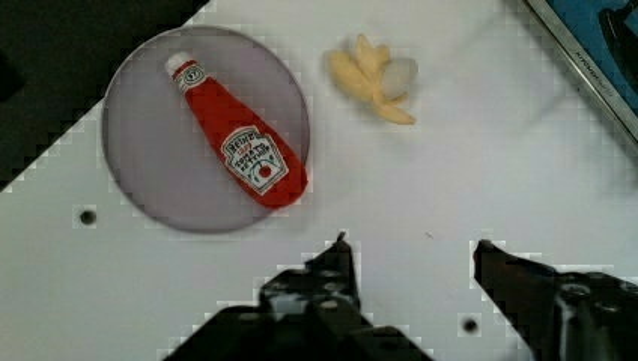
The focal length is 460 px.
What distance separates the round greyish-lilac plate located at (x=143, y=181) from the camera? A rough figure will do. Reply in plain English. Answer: The round greyish-lilac plate located at (x=143, y=181) appears at a camera distance of 0.54 m.
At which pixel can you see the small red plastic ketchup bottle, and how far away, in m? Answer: (x=236, y=148), 0.51 m
